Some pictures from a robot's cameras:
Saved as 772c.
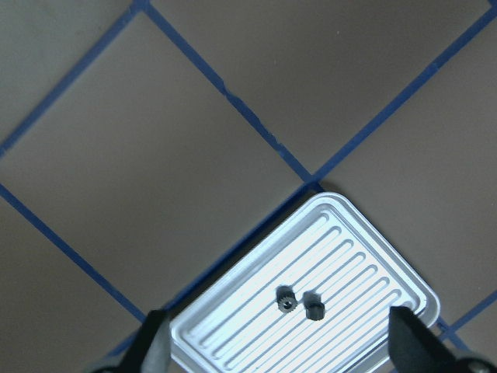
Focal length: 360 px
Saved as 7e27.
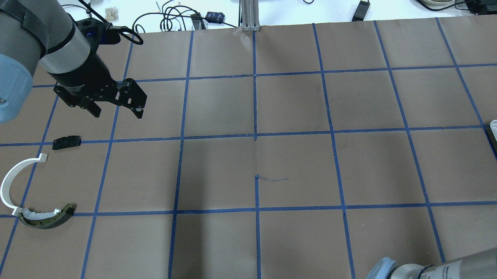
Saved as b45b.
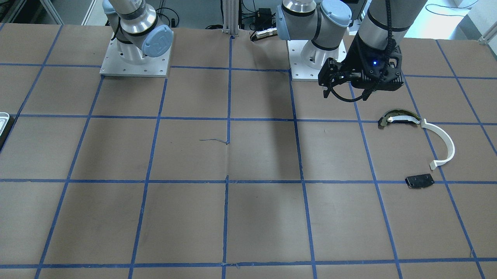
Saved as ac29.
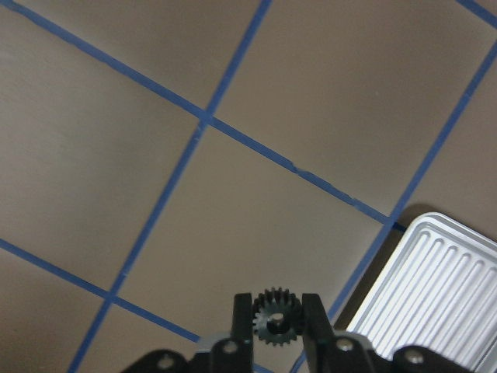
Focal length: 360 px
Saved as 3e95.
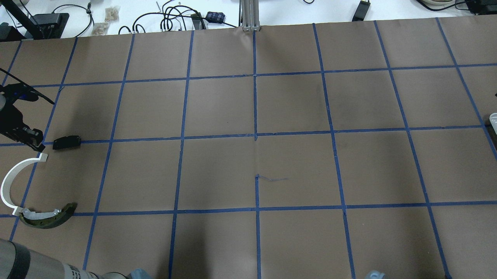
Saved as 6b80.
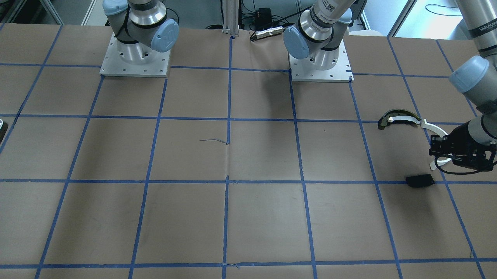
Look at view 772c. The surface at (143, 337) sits 12.4 centimeters from the camera.
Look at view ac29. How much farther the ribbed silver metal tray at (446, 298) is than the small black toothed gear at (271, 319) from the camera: 29.4 centimeters.
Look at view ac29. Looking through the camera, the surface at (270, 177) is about 40.2 centimeters away.
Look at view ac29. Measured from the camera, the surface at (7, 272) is 41.6 centimeters away.
